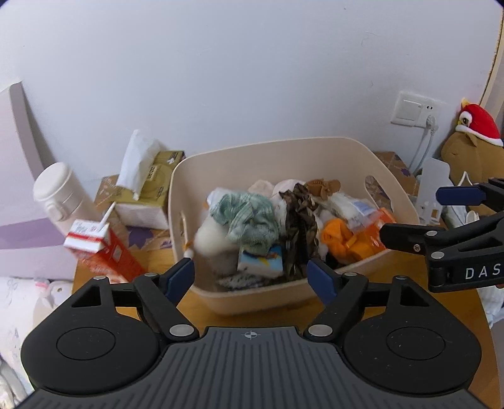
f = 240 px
Tell me if the green scrunchie at <249, 217> would slide into a 10 cm opening without touching the sides. True or false?
True.
whats closer to the camera the cream bin at <315, 148> or the dark brown bow at <299, 226>
Reply in plain English.
Of the cream bin at <315, 148> and the dark brown bow at <299, 226>, the lower depth value goes to the dark brown bow.
Which is nearer to the camera, would you say: the tissue box at <151, 189> or the white flask at <60, 192>? Reply in plain English.
When the tissue box at <151, 189> and the white flask at <60, 192> are compared by distance to the camera, the closer is the white flask.
Depth to the straw at <107, 214>, please. Reply in plain English.
The straw at <107, 214> has a depth from the camera of 22.8 cm.
